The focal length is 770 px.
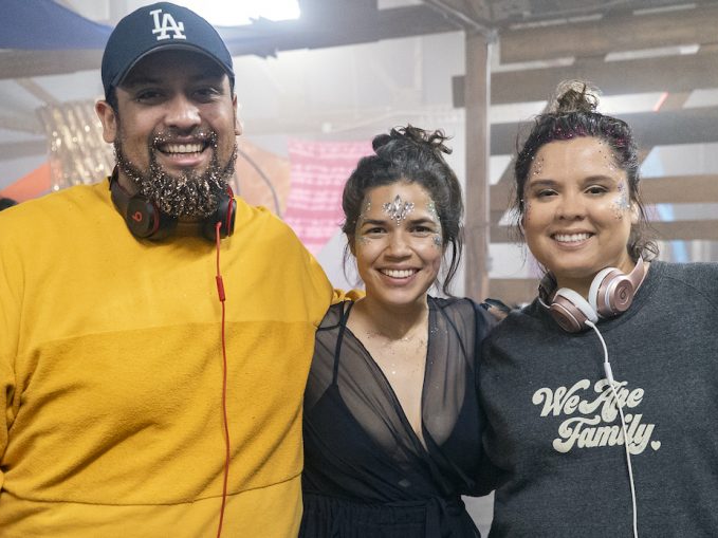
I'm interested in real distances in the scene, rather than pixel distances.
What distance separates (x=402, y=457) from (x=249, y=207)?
0.67 meters

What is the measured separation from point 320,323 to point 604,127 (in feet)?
2.60

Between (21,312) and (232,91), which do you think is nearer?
(21,312)

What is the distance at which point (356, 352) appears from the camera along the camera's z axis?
1.86 m

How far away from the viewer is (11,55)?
22.5 feet

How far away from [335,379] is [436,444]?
0.91 ft

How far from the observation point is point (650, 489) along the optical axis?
1.38 m

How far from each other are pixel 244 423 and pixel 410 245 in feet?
2.01

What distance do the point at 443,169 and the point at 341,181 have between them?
23.6 ft

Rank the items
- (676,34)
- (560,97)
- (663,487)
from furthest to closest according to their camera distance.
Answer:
(676,34)
(560,97)
(663,487)

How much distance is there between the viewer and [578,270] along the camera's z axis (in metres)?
1.51

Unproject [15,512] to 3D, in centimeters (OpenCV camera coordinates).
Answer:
(-63, 44, 143)

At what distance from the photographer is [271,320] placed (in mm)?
1608

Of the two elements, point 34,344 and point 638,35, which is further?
point 638,35

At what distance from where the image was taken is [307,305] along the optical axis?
69.8 inches

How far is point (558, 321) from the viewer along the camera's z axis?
1514 millimetres

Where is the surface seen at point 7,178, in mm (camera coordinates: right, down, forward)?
(-4012, -1040, 8922)

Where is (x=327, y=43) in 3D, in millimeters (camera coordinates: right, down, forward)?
(-229, -1628, 5602)

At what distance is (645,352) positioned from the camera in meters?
1.44

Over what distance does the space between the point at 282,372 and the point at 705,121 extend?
456 centimetres

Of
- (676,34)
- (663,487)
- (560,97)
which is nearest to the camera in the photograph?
(663,487)

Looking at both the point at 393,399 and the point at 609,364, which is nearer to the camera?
the point at 609,364

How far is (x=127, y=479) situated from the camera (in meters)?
1.44
